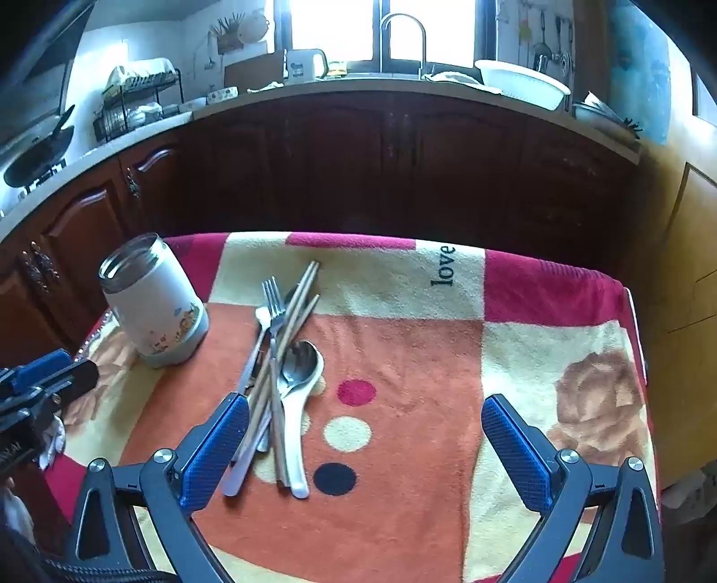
the depth at pixel [498, 175]? (Unit: centimetres) Leave out the unit.
Answer: 74.8
Of pixel [311, 212] and pixel [578, 278], which one is farther from the camera?
Answer: pixel [311, 212]
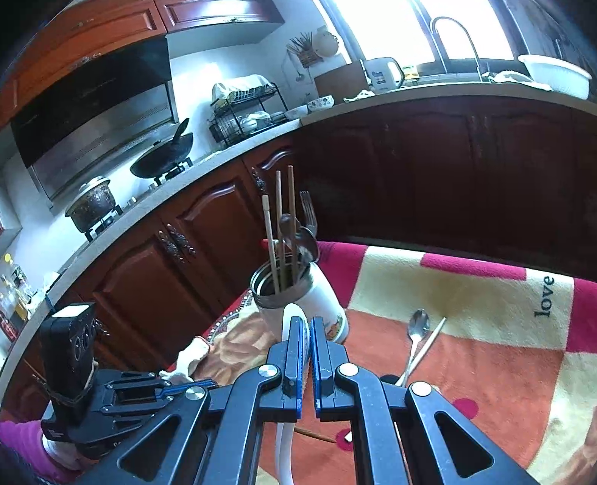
the depth at pixel [281, 369]? (Unit: centimetres) Leave out the unit.
Answer: 7.9
Of pixel [462, 274] and pixel [106, 240], which one is farther from the camera?
Answer: pixel [106, 240]
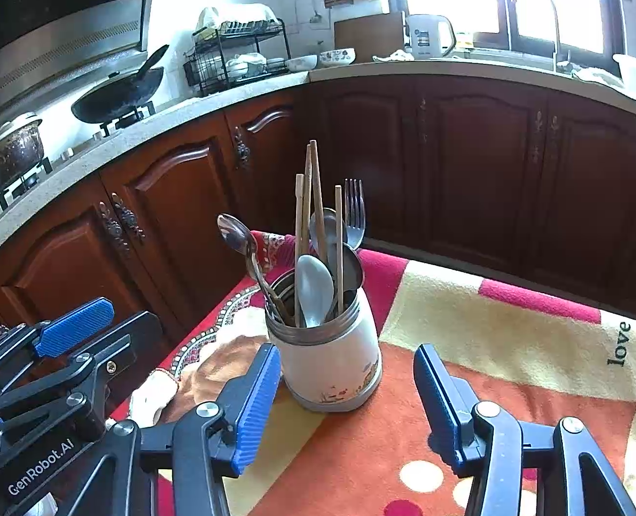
the depth at pixel [424, 491]? (Unit: centimetres) Leave out the unit.
Answer: 19.5
Of pixel [458, 202] and pixel [223, 115], which one is farther from the camera?
Answer: pixel [458, 202]
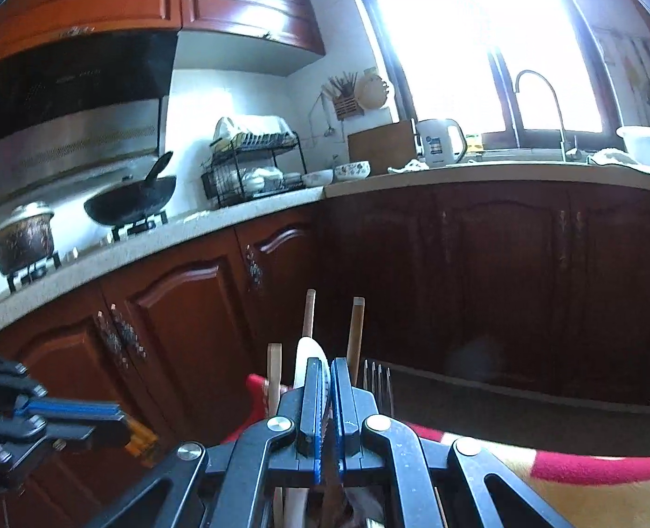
the depth at pixel [282, 222]? (Unit: centimetres) Leave out the unit.
Answer: 90.9
Of pixel [242, 132] and pixel [280, 331], which one is farther from the camera?
Answer: pixel [242, 132]
